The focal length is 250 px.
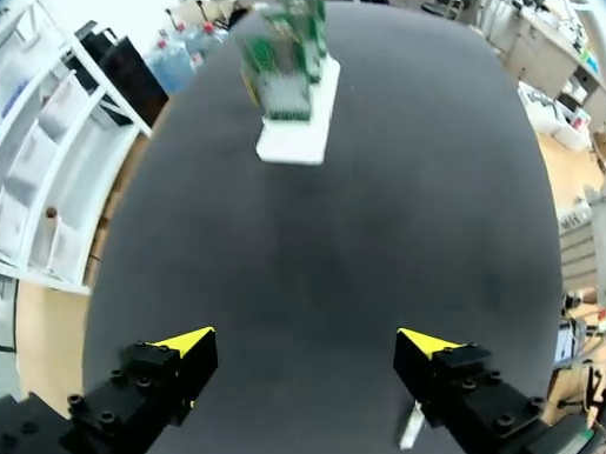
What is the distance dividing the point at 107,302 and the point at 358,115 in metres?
0.438

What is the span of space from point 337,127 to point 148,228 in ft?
0.936

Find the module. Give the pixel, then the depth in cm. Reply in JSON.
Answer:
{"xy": [411, 426], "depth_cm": 17.0}

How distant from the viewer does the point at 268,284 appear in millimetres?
245

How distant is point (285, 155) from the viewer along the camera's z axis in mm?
297

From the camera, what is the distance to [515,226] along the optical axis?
0.234 m

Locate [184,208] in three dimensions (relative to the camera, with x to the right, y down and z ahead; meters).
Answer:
(-0.152, -0.025, 0.291)

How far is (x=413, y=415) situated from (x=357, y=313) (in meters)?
0.129

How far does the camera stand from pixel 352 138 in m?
0.300

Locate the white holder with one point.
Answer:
(294, 129)

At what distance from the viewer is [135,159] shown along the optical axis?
1.356 m

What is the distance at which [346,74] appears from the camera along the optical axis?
1.153ft

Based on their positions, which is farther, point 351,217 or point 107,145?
point 107,145

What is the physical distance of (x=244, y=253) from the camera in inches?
10.25

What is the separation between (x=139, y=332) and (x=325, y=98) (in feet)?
1.326

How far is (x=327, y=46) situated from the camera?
394 mm

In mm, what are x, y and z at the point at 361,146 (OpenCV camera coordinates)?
(73, -102, 294)

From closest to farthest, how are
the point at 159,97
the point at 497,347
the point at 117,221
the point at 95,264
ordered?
1. the point at 497,347
2. the point at 117,221
3. the point at 95,264
4. the point at 159,97

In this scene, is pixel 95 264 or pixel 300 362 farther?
pixel 95 264
